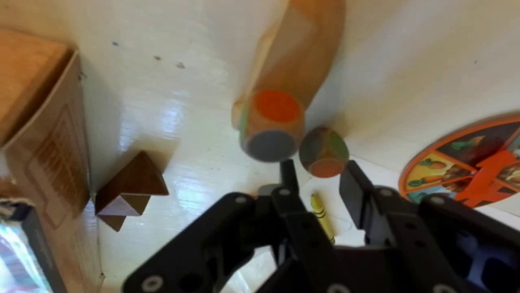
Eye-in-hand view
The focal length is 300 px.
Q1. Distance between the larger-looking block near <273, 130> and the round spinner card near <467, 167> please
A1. 0.143 meters.

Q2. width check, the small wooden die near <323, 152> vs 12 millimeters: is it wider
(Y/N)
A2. Y.

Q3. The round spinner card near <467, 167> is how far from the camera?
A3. 0.174 meters.

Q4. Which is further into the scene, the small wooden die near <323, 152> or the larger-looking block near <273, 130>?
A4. The small wooden die.

